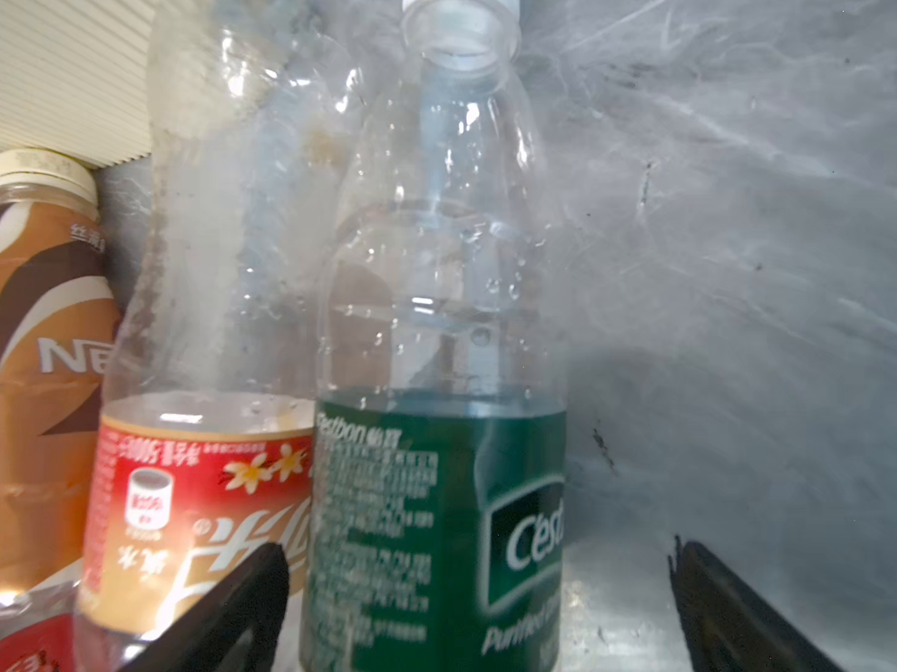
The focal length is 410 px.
[INFO] left-right and up-down from the gripper's centerline to the brown bottle @ (27, 354): 0.147 m left; 0.020 m up
[INFO] TCP correction for the red-label bottle @ (192, 482): 0.068 m left; 0.011 m up
[INFO] forward reach from the fingertips to the red-label bottle @ (192, 482): 0.013 m
